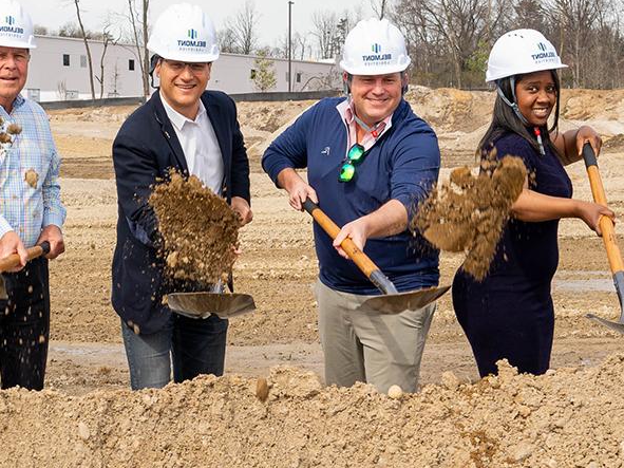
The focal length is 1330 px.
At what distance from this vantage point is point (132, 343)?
475cm

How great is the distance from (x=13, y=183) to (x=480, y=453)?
5.84 ft

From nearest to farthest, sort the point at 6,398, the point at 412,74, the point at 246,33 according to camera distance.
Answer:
the point at 6,398 → the point at 412,74 → the point at 246,33

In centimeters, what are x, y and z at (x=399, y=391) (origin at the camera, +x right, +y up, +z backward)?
(27, -51, -444)

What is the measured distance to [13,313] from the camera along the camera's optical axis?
180 inches

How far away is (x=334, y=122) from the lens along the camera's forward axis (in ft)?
16.4

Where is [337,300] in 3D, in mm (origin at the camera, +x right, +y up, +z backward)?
(82, -241, -4951)

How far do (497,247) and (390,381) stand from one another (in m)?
0.60

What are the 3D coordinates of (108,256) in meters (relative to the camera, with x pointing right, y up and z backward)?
(-1.99, -0.22, -12.99)

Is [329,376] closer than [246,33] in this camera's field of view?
Yes

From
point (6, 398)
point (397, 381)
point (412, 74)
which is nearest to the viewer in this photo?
point (6, 398)

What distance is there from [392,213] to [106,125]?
118 feet

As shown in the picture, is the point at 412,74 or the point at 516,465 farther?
the point at 412,74

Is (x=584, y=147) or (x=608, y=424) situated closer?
(x=608, y=424)

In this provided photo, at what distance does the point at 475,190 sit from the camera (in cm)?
478

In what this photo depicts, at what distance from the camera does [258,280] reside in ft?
38.6

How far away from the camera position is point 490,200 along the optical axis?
475 centimetres

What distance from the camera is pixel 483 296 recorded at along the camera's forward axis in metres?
4.93

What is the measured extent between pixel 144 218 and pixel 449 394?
3.88 feet

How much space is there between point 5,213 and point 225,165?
876 mm

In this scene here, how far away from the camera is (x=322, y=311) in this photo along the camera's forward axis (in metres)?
5.08

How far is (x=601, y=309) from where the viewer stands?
35.1ft

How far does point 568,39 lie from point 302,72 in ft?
71.8
